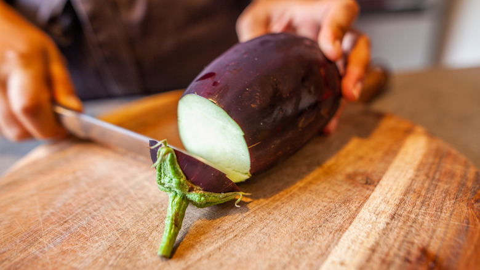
- Need to know if the green calyx is further from the camera than the surface at [319, 175]. Yes or no?
- no
- How much distance separates the camera from the surface at [46, 229]? A rough figure will do. Say it as you would aloud.
- two hundred sixty-eight millimetres
- Next, the distance between the green calyx at pixel [180, 195] and the surface at [319, 175]. A rough figure will do. Say it as you would aloud.
- one hundred nineteen millimetres
- need distance the surface at [240, 227] to the surface at [103, 207]
A rough figure will do. Say it as you would aloud.
- one hundred thirteen millimetres
